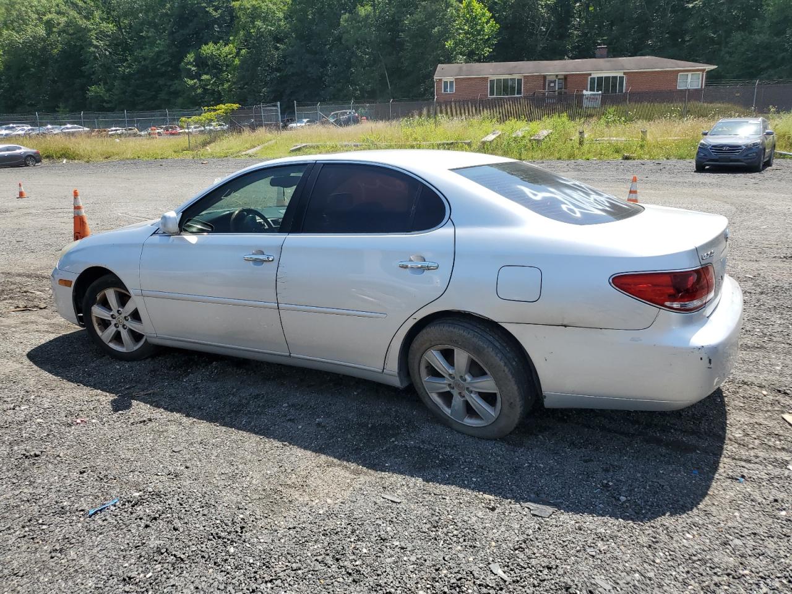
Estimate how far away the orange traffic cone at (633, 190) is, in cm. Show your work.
Endpoints: (633, 175), (633, 202)
Physical size: about 40.7 cm
Size in the image = 202 - 175 = 27 px
Focal length: about 650 px
Depth = focal length * physical size / size in the image = 650 * 40.7 / 27 = 979.8 cm
